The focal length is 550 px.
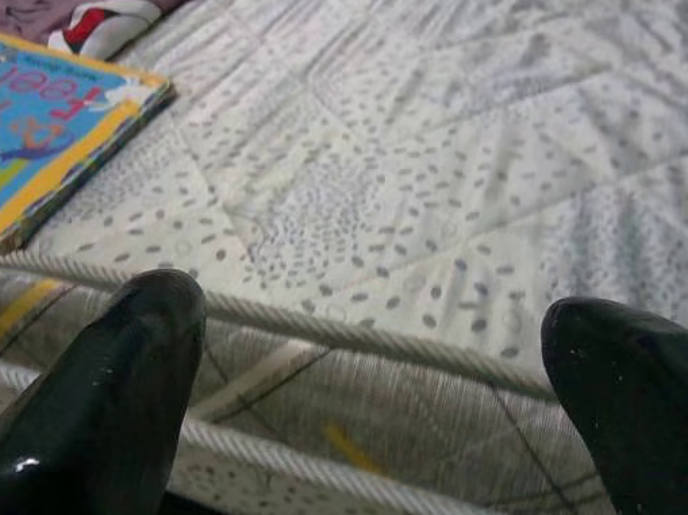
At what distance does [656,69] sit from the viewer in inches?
14.72

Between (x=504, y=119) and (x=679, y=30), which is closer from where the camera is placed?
(x=504, y=119)

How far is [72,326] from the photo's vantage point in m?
0.27

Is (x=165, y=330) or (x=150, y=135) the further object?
(x=150, y=135)

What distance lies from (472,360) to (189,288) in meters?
0.15

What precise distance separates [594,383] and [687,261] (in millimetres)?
203

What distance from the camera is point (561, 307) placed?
0.318 ft

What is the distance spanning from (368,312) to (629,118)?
21.6 centimetres

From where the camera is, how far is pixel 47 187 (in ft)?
1.04

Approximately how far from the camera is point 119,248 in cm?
28.8

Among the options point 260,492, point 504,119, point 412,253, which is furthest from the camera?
point 504,119

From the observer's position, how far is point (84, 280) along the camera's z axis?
27.2cm

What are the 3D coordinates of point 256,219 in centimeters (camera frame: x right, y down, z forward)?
(-4.7, -2.0, 29.4)

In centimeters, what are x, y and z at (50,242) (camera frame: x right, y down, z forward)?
(-16.0, -0.8, 29.9)

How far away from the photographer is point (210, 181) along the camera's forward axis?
323 mm

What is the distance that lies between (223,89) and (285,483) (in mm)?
276

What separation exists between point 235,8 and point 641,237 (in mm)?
414

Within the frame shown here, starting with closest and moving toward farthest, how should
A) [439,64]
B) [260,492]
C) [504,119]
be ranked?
[260,492], [504,119], [439,64]

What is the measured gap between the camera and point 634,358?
0.07 metres

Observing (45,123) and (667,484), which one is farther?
(45,123)

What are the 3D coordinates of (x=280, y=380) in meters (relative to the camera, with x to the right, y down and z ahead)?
(-0.028, 0.054, 0.240)

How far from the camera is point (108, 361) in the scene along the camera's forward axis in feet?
0.22

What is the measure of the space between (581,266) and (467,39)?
249 mm
